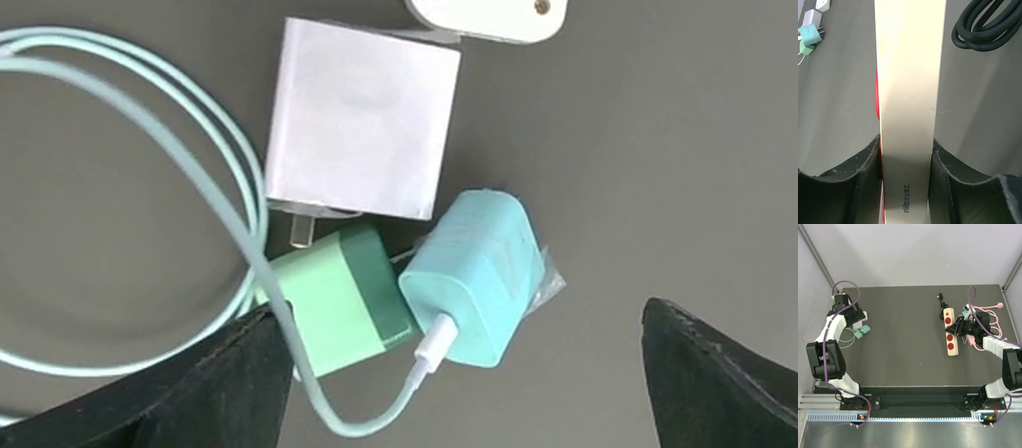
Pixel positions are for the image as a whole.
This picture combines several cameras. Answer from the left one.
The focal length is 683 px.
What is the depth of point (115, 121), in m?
0.223
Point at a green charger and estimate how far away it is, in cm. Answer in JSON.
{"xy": [344, 303], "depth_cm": 22.3}
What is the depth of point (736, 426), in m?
0.097
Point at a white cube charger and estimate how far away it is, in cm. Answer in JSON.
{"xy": [363, 119], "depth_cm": 21.1}
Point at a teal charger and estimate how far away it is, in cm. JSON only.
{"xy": [476, 276], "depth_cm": 21.1}
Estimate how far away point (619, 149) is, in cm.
25.9
